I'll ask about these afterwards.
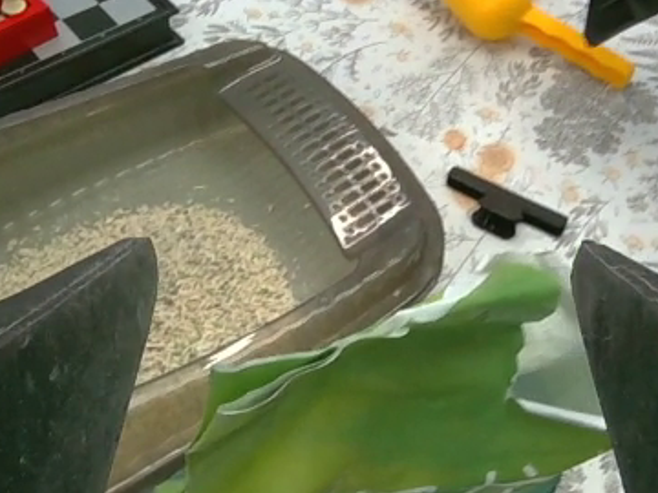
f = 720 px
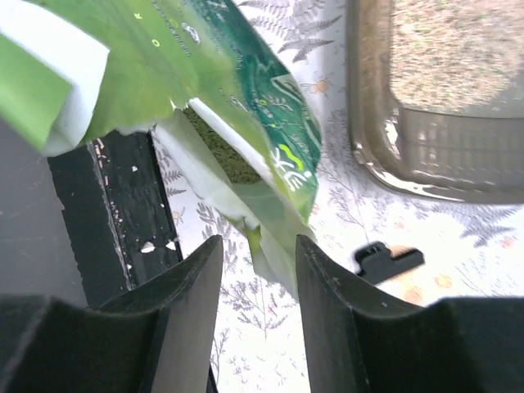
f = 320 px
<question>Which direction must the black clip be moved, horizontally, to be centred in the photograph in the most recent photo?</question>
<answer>left</answer>
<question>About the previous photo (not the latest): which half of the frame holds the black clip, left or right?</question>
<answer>right</answer>
